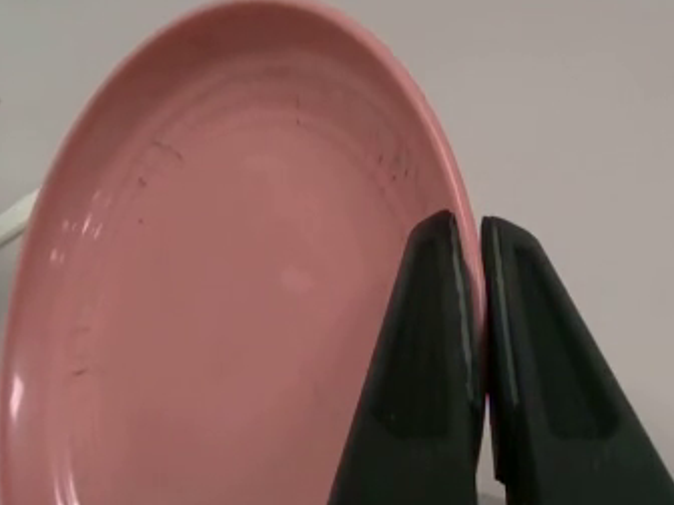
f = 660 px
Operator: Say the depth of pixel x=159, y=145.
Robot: The camera is 0.206 m from pixel x=159, y=145.
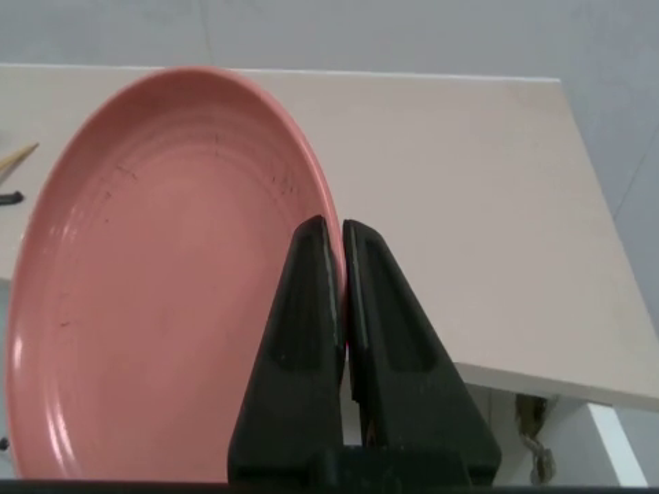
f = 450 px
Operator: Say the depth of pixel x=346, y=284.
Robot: The camera is 0.110 m from pixel x=346, y=284.
